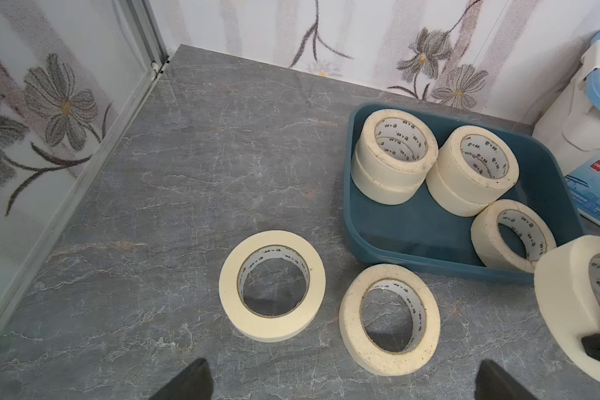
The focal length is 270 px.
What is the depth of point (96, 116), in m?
0.416
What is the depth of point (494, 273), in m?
0.335
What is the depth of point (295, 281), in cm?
34.5
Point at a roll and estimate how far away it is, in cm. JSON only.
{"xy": [275, 244], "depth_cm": 32.5}
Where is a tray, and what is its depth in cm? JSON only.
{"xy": [411, 234], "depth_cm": 40.9}
